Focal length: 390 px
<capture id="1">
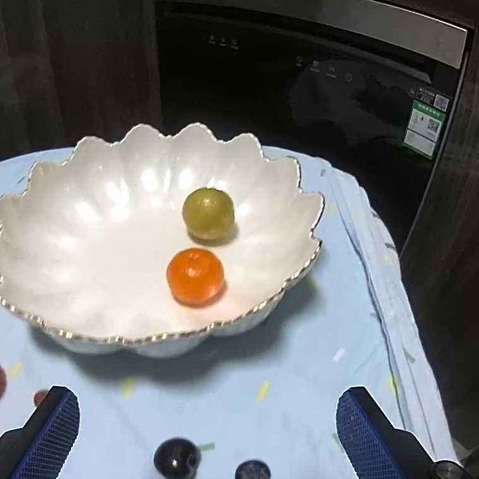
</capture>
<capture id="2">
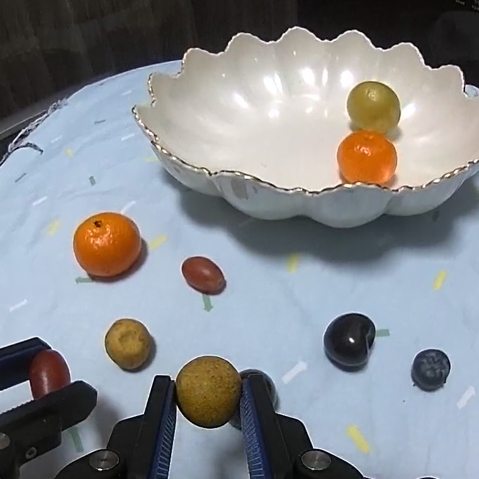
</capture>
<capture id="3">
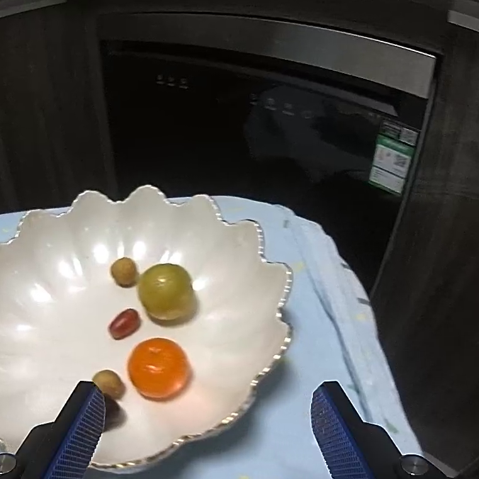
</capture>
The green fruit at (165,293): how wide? I'd estimate 4.6 centimeters.
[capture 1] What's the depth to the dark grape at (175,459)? It's about 21.0 centimeters away.
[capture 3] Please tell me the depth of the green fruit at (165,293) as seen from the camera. Estimated at 30.9 centimeters.
